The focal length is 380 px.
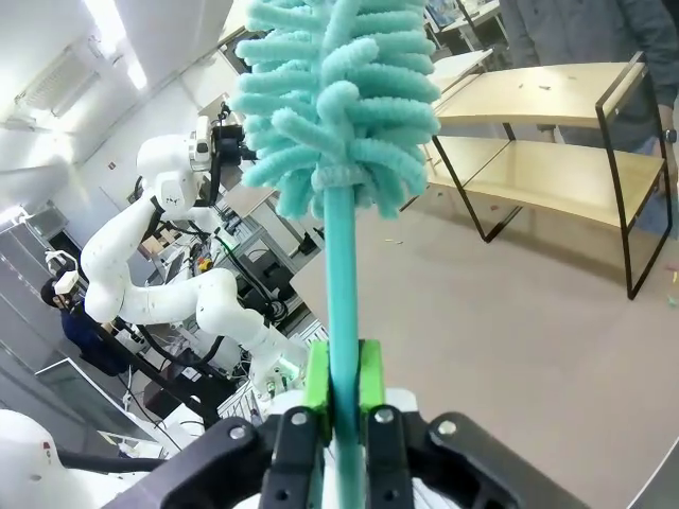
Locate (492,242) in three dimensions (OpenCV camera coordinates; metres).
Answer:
(0.361, -0.047, 0.857)

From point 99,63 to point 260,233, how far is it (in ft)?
6.993

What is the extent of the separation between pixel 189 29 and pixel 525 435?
4.736 meters

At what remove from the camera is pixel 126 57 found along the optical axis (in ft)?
9.917

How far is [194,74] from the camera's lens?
5534mm

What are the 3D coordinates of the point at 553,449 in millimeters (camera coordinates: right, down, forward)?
(311, 271, 453)

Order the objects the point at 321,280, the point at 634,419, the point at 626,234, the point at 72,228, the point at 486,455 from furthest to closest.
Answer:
the point at 72,228 → the point at 321,280 → the point at 626,234 → the point at 634,419 → the point at 486,455

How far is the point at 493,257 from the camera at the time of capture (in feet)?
2.696

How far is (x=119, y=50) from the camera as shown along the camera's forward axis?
268.2cm

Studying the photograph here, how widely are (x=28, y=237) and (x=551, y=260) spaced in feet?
18.707

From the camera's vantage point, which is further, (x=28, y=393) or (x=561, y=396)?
(x=28, y=393)

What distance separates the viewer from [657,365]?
42.0cm

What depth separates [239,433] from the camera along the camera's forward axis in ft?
0.301

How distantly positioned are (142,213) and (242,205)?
1.706 metres

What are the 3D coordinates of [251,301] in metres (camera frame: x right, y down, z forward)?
(-0.634, 0.286, 2.749)

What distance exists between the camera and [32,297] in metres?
3.346

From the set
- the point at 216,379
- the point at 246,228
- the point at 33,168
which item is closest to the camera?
the point at 216,379

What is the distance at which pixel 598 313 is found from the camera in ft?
1.815

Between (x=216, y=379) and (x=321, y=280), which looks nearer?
(x=321, y=280)

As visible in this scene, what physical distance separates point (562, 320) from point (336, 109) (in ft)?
2.129

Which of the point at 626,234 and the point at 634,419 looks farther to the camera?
the point at 626,234

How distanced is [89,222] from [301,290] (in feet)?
18.938

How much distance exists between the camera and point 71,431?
9.589ft
